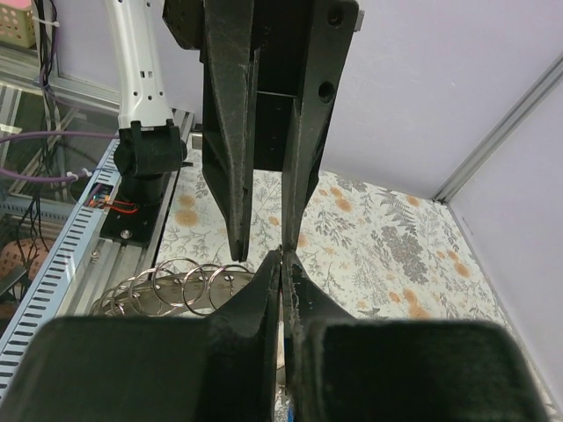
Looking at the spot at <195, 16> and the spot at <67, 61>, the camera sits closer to the spot at <195, 16>.
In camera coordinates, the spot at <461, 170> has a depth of 94 cm.
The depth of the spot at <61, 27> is 66 cm.
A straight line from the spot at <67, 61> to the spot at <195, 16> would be 61 cm long.
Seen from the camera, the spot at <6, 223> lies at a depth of 47 cm.
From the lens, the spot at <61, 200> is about 52 cm away.
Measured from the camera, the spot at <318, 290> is 10 cm away.
